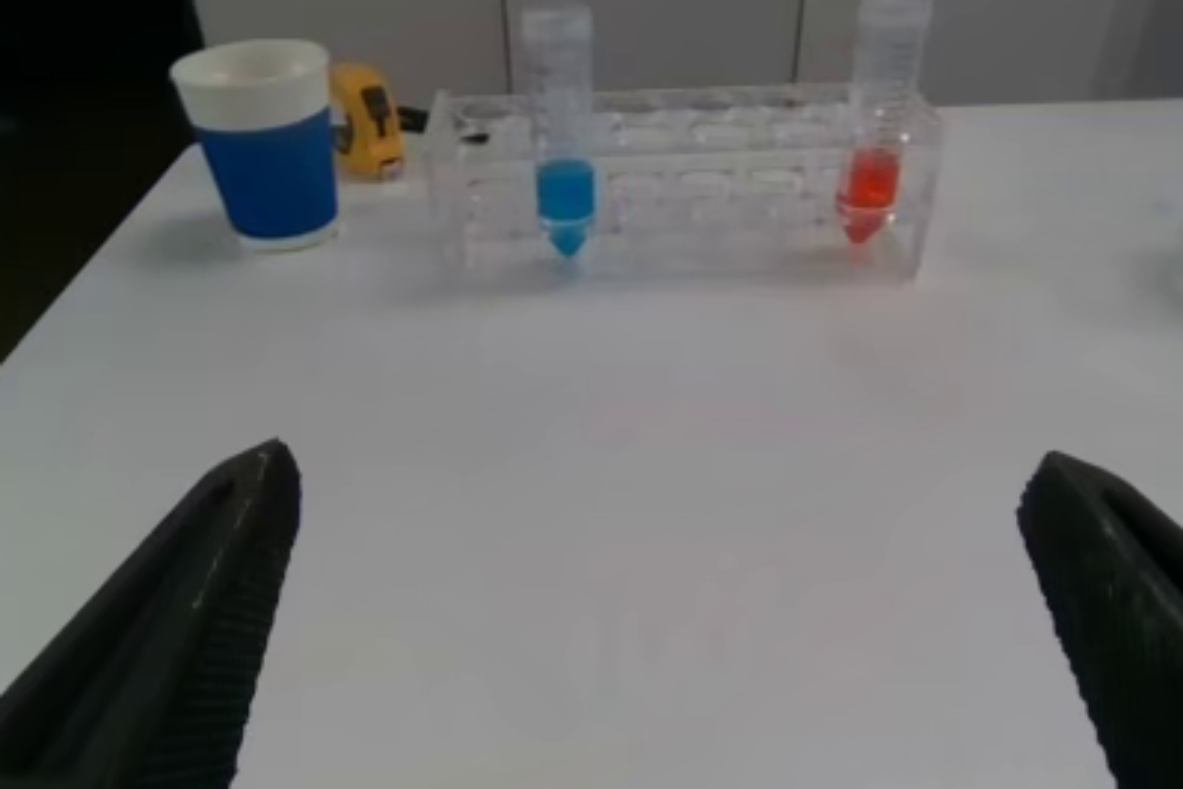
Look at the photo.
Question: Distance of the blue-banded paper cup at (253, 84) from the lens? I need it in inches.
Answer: 17.9 inches

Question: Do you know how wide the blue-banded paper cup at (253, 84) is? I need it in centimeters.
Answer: 6.3 centimeters

